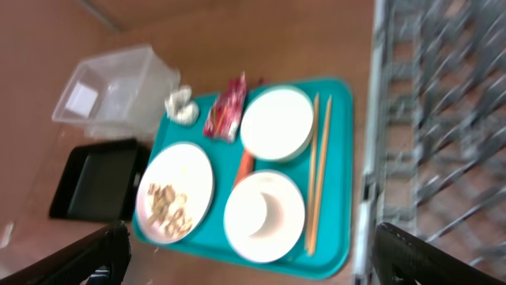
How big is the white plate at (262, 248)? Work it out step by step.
True size ≈ 12.1 cm
Edge pixels: (264, 171), (264, 262)
Apparent size = 262 − 171 = 91 px
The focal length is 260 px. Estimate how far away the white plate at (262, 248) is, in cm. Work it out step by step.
Depth = focal length × true size / apparent size = 260 × 12.1 / 91 = 34.6 cm
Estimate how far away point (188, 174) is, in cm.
49.4
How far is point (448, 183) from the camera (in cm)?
30.2
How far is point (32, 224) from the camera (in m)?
0.70
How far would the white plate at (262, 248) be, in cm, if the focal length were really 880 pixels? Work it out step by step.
Depth = focal length × true size / apparent size = 880 × 12.1 / 91 = 117.0 cm
